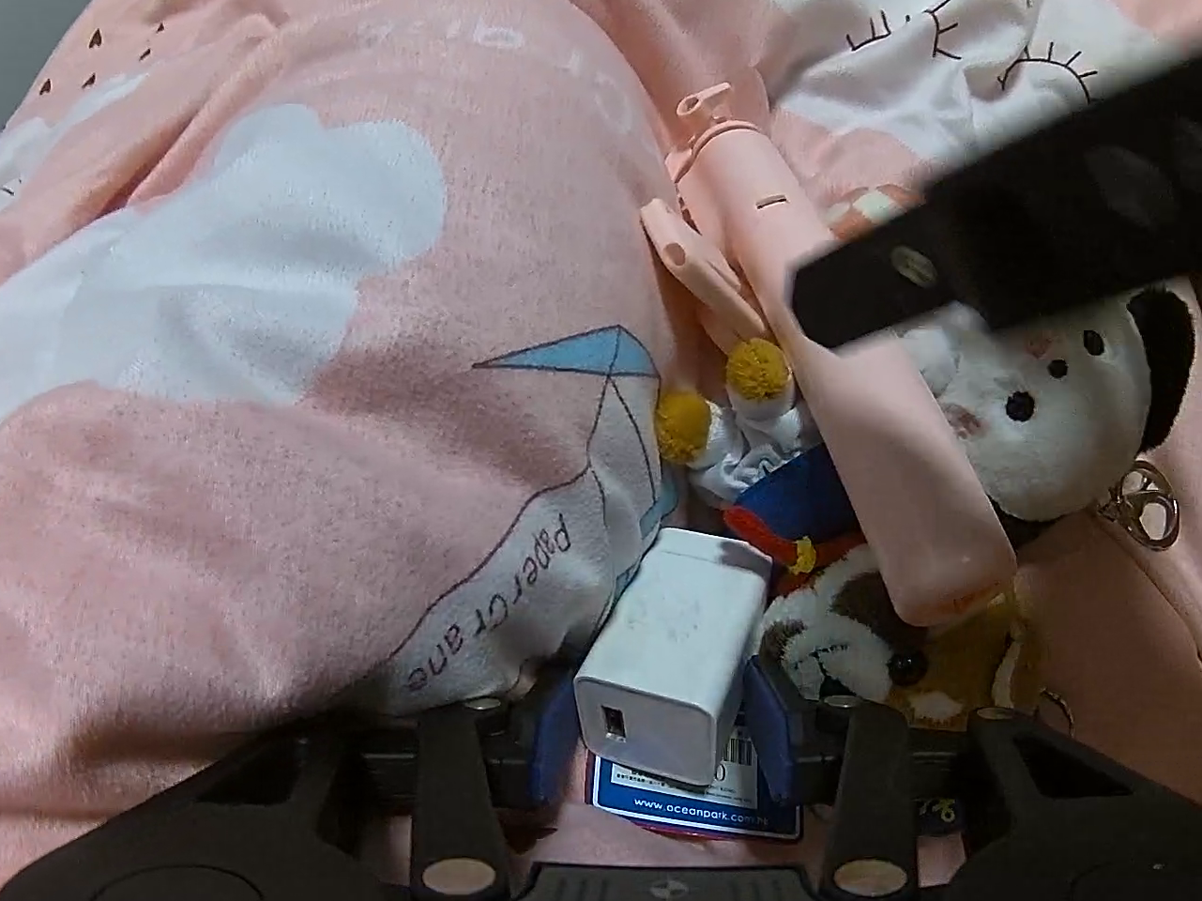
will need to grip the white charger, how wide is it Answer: ~3.0 cm.
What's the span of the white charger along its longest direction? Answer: ~5.9 cm.
